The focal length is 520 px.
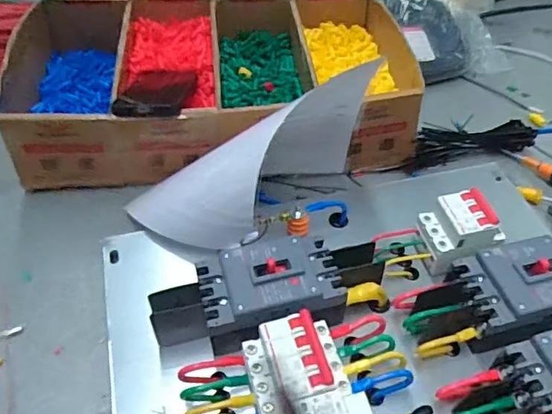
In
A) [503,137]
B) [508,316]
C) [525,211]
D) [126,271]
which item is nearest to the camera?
[508,316]

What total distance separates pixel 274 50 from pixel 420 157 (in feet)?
0.982

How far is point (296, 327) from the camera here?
438 millimetres

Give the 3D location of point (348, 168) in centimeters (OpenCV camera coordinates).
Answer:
(9.7, -5.2, 70.0)

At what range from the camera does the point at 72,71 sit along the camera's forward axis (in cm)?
80.9

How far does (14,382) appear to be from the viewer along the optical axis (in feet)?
1.612

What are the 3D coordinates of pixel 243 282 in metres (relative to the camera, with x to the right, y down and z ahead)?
(-0.029, 0.069, 0.474)

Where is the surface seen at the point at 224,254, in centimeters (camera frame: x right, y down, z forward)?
(-4.9, 4.6, 49.8)

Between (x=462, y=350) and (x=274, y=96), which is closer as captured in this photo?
(x=462, y=350)

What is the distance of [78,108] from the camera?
0.753m

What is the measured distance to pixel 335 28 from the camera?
85.5cm

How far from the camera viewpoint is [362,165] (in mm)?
703

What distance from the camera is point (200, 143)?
0.645m

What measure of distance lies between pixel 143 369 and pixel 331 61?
1.769 feet

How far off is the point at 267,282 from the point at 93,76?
511mm

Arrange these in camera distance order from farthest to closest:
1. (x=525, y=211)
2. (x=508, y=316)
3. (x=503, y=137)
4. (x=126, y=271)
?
(x=503, y=137), (x=525, y=211), (x=126, y=271), (x=508, y=316)

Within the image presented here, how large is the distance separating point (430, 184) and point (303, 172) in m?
0.168

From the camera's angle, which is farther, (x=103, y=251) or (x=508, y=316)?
(x=103, y=251)

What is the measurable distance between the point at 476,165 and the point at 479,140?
0.046m

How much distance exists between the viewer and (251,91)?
0.766m

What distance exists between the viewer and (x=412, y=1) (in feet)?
2.967

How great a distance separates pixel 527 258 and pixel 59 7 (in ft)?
2.434

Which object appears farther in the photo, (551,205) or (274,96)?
(274,96)
